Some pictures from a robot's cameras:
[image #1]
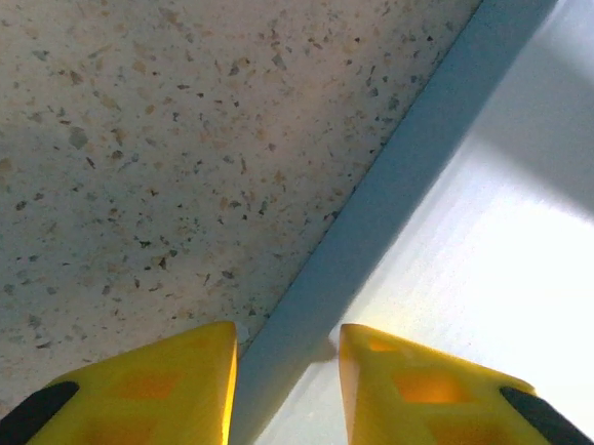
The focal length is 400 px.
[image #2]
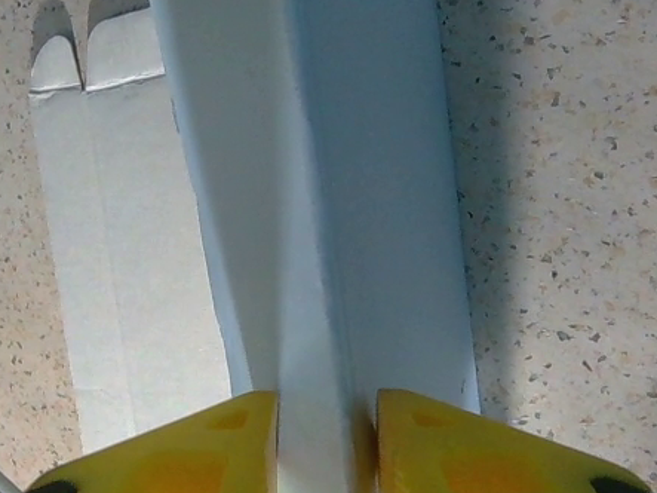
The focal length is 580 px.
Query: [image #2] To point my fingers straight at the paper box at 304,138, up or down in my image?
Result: Nudge it up.
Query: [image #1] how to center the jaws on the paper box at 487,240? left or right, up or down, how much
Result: That's 5 cm right and 2 cm up.
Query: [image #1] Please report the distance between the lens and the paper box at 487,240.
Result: Looks like 10 cm.
